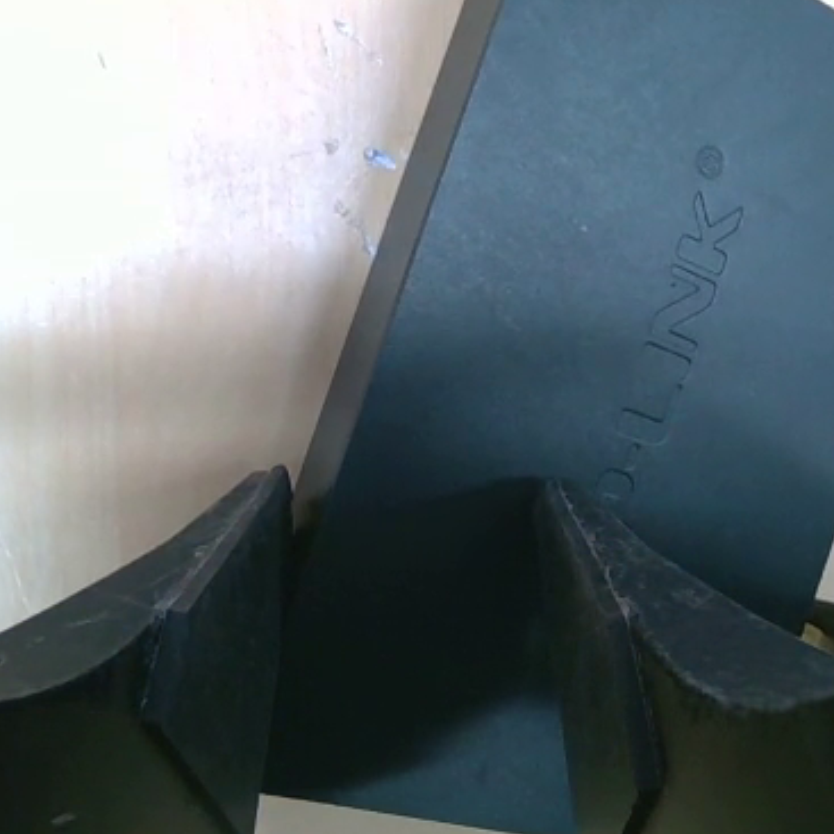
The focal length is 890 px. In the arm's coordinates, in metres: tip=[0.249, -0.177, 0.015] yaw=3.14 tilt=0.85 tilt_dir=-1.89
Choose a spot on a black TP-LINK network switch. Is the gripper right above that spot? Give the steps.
Black TP-LINK network switch: pixel (632, 296)
Where the gripper would land: (421, 495)
Error right in the picture ~ 0.032 m
Error up in the picture ~ 0.033 m
Picture right, in the arm's axes = (cos(yaw), sin(yaw)) = (cos(3.14), sin(3.14)) = (-1.000, 0.002)
Picture up, in the arm's axes = (-sin(yaw), cos(yaw)) = (-0.002, -1.000)
Move = error right * picture right + error up * picture up = 0.032 * (-1.000, 0.002) + 0.033 * (-0.002, -1.000) = (-0.032, -0.033) m
Target = tip + move = (0.249, -0.177) + (-0.032, -0.033) = (0.217, -0.210) m
Distance to move = sqrt((-0.032)**2 + (-0.033)**2) = 0.046 m
Lined up (within 0.02 m)? 0.046 >= 0.02, so no
